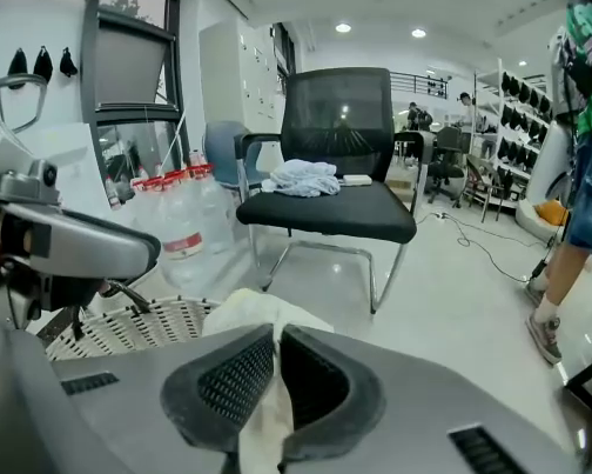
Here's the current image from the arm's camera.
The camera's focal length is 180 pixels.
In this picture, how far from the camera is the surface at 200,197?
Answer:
Around 85.7 cm
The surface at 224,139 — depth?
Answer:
Around 104.9 cm
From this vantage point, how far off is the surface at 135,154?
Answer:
Around 113.9 cm
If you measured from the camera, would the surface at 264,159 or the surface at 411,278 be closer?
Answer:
The surface at 411,278
